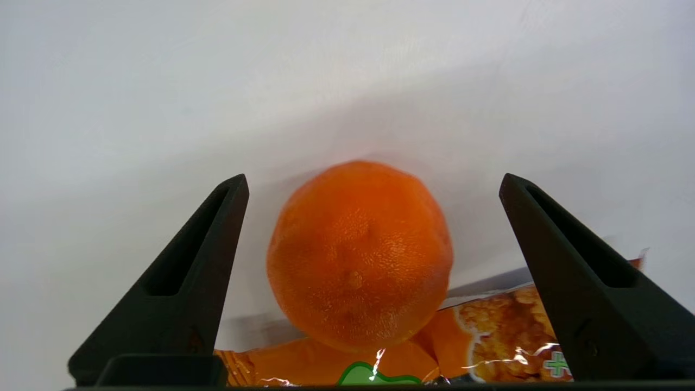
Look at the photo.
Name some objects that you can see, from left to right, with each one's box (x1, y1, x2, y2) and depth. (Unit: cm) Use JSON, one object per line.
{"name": "orange snack packet", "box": [214, 338, 439, 386], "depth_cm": 16.6}
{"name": "orange fruit", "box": [267, 161, 453, 352], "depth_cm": 11.5}
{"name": "orange snack packet", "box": [413, 285, 572, 382], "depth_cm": 15.8}

